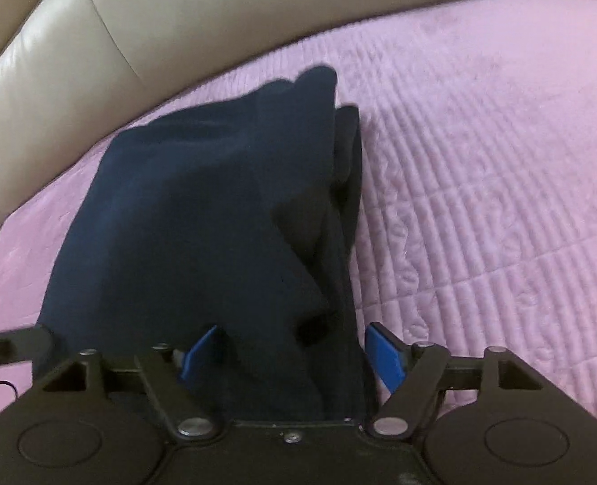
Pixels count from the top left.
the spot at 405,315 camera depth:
16.9 cm
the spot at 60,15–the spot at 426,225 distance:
68.1 cm
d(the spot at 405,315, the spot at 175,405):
13.6 cm
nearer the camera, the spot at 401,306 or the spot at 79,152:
the spot at 401,306
